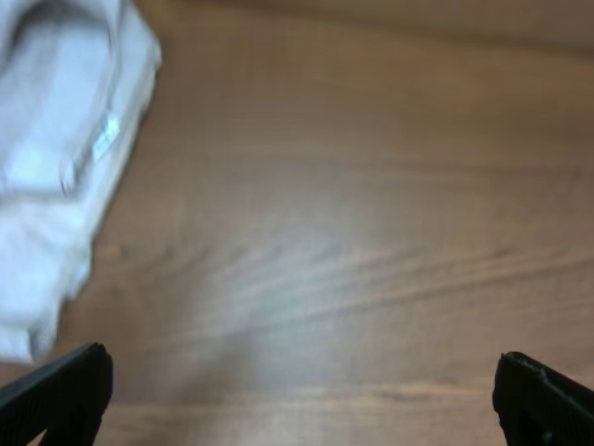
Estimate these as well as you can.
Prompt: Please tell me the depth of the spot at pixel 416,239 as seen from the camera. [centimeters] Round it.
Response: The spot at pixel 416,239 sits about 39 cm away.

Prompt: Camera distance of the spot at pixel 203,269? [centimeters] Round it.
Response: Around 34 cm.

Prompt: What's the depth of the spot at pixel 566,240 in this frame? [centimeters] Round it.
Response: 42 cm, roughly.

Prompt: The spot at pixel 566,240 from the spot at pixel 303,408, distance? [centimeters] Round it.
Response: About 33 cm.

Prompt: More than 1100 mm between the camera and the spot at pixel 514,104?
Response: no

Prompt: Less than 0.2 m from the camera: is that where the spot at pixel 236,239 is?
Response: no

